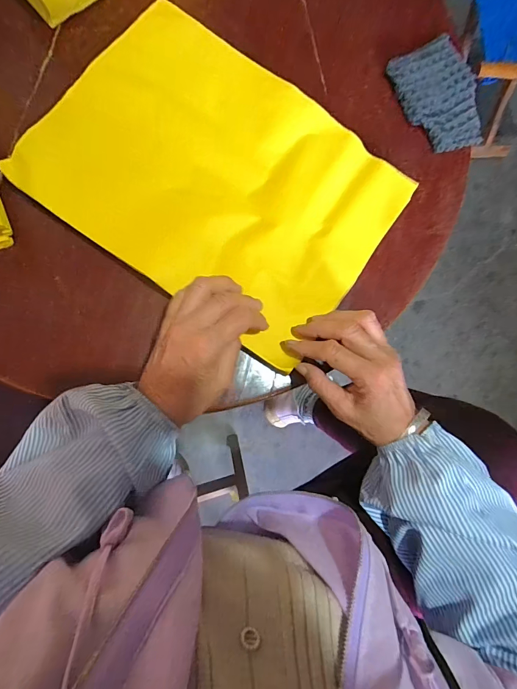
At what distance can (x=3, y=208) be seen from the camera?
1.151ft

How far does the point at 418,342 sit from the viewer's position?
970 millimetres

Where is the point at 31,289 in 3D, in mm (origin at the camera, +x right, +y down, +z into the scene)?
(-236, -57, 368)

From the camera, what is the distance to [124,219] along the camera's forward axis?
372mm

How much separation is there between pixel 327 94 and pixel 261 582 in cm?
50.7

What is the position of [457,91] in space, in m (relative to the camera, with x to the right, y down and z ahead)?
(0.249, -0.317, 0.452)

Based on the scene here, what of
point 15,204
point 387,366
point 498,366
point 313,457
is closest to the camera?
point 387,366

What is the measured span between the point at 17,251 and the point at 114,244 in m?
0.10

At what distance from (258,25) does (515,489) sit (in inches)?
24.30

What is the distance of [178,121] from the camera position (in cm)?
38.5

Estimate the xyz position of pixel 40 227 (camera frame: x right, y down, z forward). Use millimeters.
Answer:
(-222, -119, 362)

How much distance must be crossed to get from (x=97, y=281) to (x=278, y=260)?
7.59 inches

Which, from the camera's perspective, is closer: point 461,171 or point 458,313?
point 461,171

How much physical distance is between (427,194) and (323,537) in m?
0.41

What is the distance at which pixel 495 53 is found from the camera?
2.391 ft

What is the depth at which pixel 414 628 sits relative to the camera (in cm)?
20.5

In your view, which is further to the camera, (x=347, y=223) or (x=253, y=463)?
(x=253, y=463)

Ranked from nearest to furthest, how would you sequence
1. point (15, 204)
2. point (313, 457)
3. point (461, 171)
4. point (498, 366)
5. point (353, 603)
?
point (353, 603) < point (15, 204) < point (461, 171) < point (313, 457) < point (498, 366)

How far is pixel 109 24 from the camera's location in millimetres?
409

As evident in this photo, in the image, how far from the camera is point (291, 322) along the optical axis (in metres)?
0.38

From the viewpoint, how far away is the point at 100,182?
0.37 m

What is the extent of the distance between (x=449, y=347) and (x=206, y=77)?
89.6 cm

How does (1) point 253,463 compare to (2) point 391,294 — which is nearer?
(2) point 391,294
